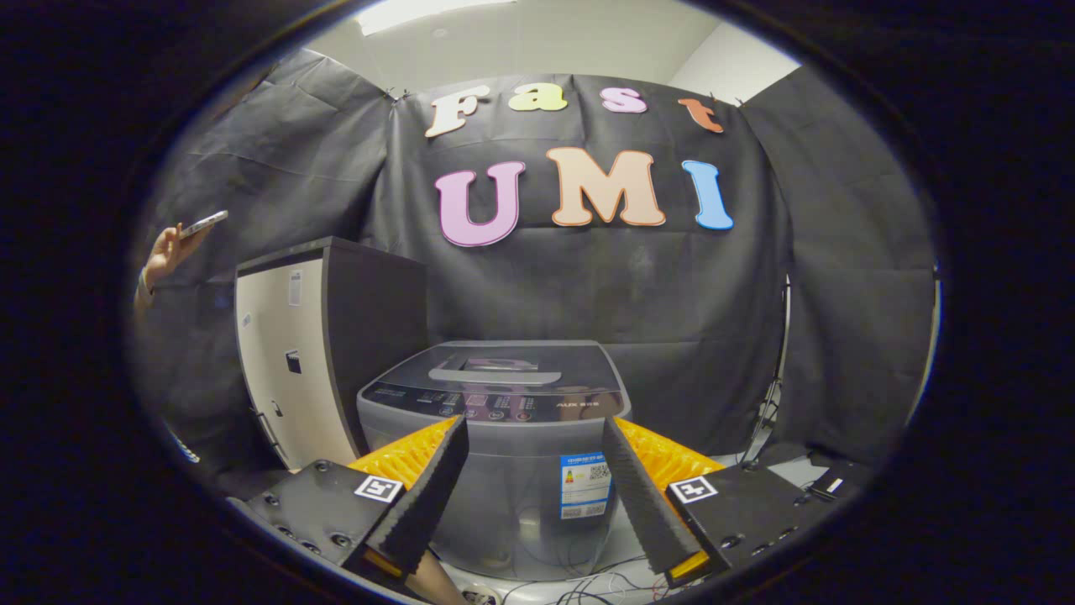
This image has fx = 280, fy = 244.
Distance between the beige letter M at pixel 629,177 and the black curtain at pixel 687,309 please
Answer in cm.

47.3 cm

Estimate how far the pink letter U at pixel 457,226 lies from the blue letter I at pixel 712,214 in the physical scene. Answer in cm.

79.4 cm

